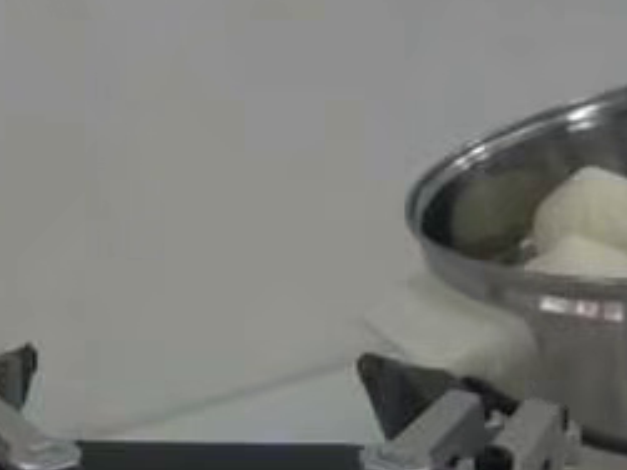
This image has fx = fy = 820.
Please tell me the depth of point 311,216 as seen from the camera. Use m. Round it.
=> 0.73 m
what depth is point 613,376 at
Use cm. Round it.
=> 34 cm
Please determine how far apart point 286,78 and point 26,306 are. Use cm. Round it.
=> 30 cm
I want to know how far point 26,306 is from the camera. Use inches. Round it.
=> 28 in
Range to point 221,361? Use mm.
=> 748 mm
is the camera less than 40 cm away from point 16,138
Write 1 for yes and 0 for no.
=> 0
